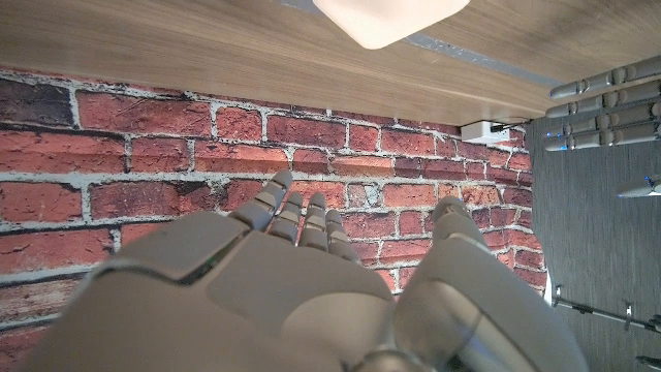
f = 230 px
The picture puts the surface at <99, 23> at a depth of 0.249 metres.
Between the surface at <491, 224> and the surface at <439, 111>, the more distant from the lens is the surface at <491, 224>.
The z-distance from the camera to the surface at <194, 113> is 0.425 metres.
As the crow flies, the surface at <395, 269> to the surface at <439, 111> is 0.392 metres.
